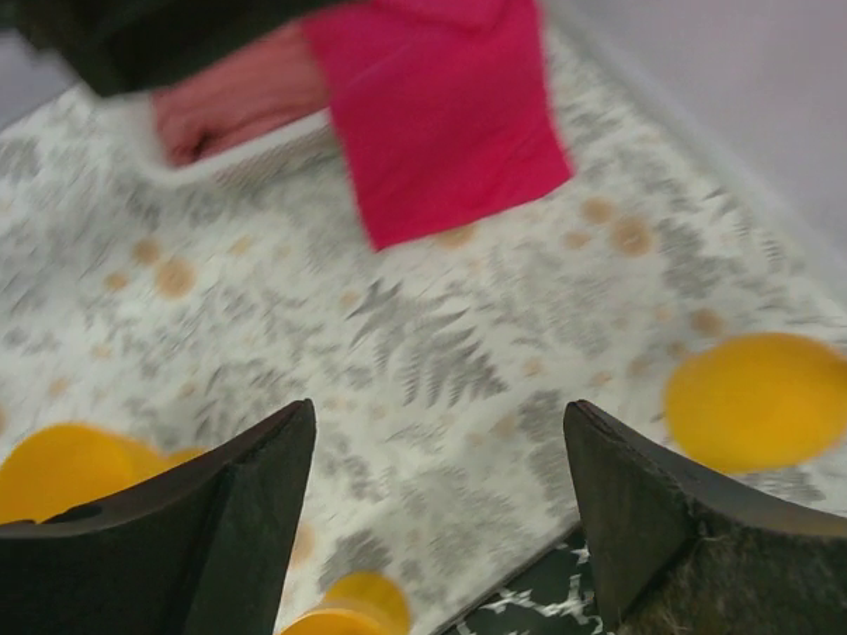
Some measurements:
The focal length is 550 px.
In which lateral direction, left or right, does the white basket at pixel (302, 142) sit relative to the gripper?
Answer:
Left
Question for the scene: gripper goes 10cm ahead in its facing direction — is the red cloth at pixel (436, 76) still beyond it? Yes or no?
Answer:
Yes
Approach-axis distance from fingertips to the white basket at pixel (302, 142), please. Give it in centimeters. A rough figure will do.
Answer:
About 34cm
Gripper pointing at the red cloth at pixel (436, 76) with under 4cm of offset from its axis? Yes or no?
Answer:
No
